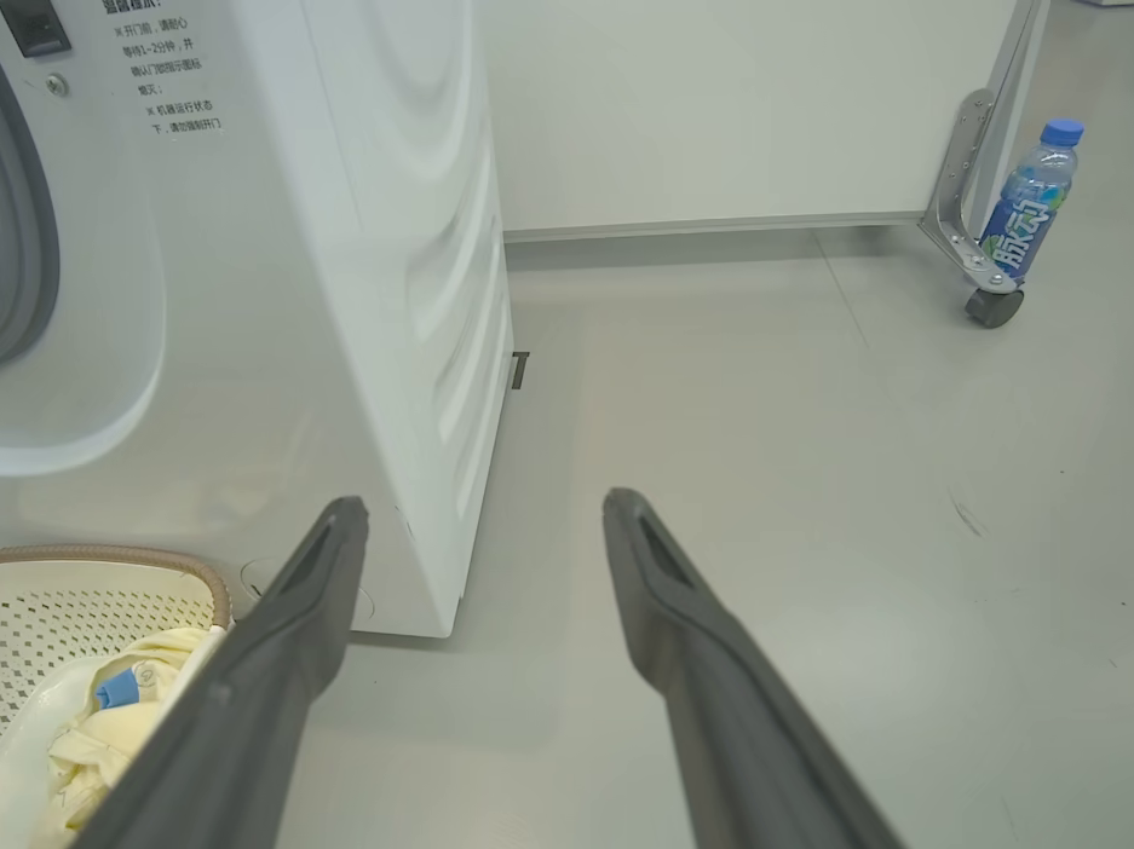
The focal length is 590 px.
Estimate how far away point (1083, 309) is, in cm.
70.3
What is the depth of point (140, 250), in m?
0.284
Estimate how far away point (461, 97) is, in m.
0.474
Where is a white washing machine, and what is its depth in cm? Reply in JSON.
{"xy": [239, 367], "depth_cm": 30.5}
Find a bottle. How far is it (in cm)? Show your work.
Pixel: (1035, 191)
Opposite edges: (1006, 179), (1060, 207)
Size in the image = sqrt((1060 - 1006)^2 + (207 - 179)^2) = 61 px
Actual size: about 6.7 cm
Distance from the camera = focal length * actual size / size in the image = 590 * 6.7 / 61 = 64.8 cm
